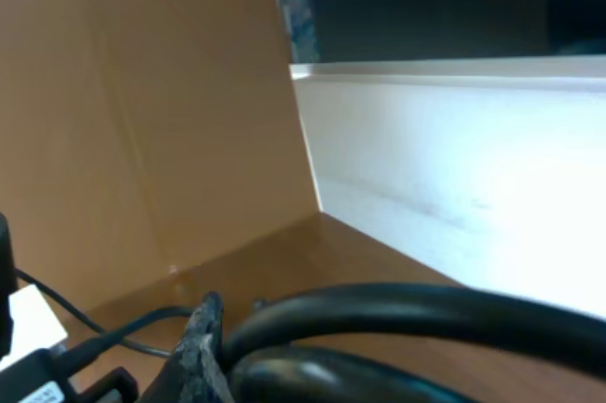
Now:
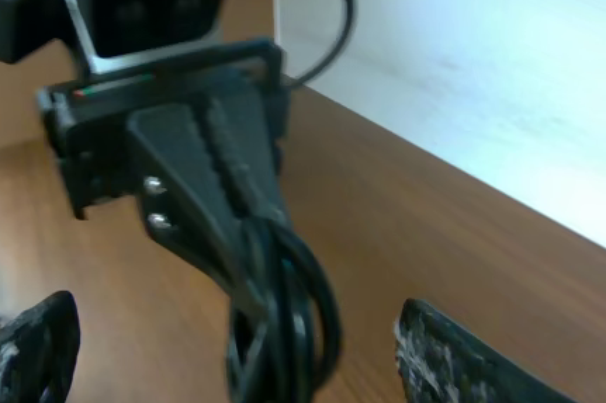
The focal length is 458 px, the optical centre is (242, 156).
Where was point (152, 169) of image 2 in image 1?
moved
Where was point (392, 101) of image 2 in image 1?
[434, 242]
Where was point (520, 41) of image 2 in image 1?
[544, 183]
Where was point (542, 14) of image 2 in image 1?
[557, 157]
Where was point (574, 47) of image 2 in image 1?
[600, 189]
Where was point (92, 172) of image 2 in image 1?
moved
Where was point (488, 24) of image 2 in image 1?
[508, 167]
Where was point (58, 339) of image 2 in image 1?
on the gripper
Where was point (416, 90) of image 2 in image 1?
[455, 231]
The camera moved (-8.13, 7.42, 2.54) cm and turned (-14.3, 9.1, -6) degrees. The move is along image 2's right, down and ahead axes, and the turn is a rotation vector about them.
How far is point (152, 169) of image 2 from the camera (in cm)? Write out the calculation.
Match in image 1: it moved, so can't triangulate
Depth ≈ 15.8 cm
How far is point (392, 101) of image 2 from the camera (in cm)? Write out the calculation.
Match in image 1: (434, 242)
Lens distortion: small
Corrected for the turn = (434, 242) rotated by (14.3, -9.1, 6) degrees = (347, 140)
Parallax in x = 347 - 392 = -45 px
Pixels from centre = 347 - 242 = 105 px
Depth = (focal length × move right - pixels from centre × move ahead) / parallax = (458 × (-8.13) - 105 × 2.54) / (-45) = (-3723.54 - 266.7) / (-45) = -3990.24 / (-45) = 88.7 cm
